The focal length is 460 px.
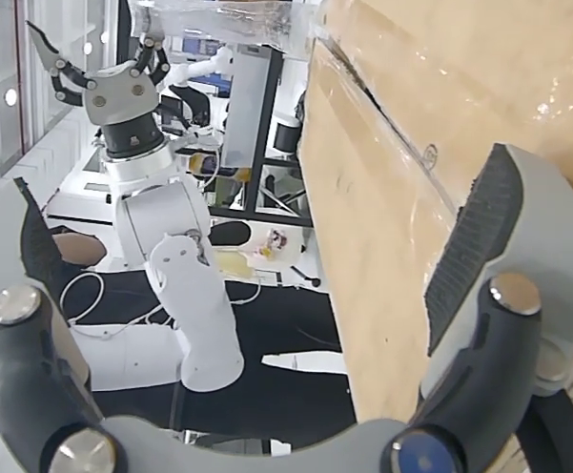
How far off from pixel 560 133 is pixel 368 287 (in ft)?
0.366

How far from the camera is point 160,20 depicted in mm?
406

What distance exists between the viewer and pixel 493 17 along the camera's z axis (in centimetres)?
11.3

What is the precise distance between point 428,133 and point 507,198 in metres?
0.069

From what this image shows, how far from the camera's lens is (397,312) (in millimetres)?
169

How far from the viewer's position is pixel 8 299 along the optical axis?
81 mm

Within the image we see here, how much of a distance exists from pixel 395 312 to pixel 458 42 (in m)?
0.093

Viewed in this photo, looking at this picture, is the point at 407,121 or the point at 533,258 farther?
the point at 407,121

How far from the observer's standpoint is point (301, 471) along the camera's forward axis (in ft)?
0.219

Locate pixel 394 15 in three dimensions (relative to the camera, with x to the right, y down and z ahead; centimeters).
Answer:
(4.5, -8.9, 17.7)

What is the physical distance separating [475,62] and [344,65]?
0.124 m

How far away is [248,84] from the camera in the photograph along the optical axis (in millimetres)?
950

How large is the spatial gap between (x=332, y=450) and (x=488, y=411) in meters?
0.022

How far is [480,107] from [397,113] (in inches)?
2.11

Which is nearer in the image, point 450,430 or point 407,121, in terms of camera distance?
point 450,430

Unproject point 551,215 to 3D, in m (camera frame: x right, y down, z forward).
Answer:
(0.045, -0.003, 0.080)

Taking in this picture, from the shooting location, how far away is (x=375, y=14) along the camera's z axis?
198 mm

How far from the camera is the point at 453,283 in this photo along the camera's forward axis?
3.53 inches

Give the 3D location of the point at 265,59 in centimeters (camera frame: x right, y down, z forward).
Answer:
(-4.3, -35.4, 90.9)

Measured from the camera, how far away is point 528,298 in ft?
0.243
